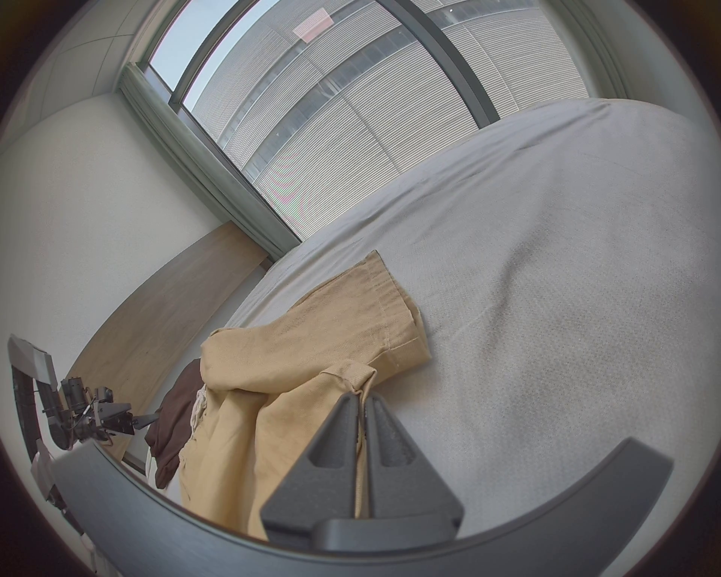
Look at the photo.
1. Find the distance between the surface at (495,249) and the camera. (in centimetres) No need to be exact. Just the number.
14
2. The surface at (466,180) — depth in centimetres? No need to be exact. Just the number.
29
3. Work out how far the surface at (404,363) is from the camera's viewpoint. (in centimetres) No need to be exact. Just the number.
11
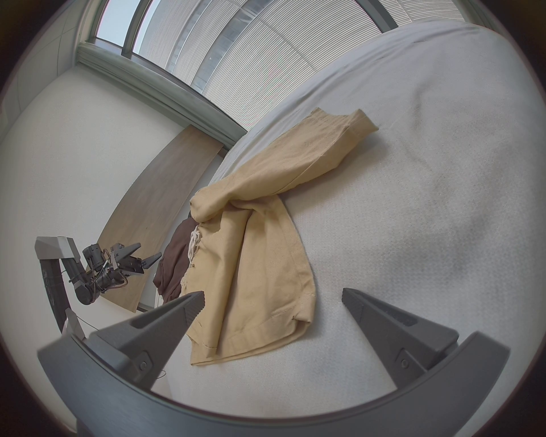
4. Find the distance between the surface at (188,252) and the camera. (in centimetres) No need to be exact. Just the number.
35
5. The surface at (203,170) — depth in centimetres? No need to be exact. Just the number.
113
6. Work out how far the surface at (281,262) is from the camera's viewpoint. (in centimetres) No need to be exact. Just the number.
13
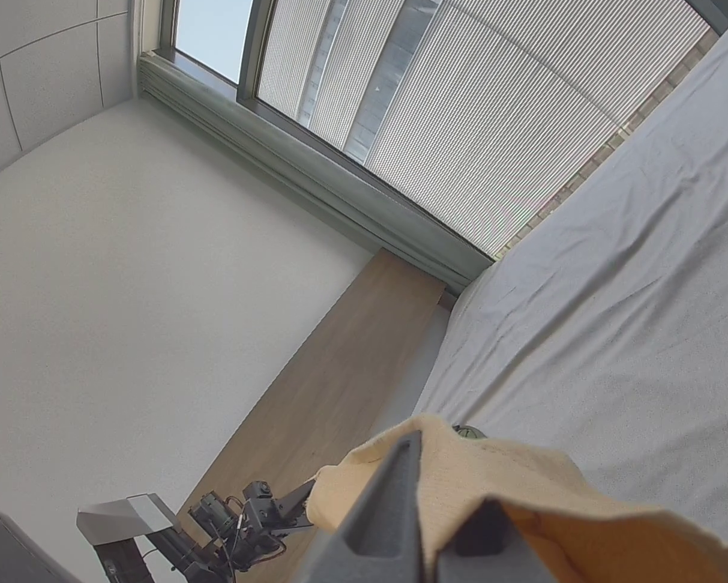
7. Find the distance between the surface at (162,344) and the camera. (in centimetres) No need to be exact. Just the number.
112
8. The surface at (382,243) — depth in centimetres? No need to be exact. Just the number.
156
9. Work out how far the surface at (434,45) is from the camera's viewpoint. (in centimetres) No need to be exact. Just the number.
96
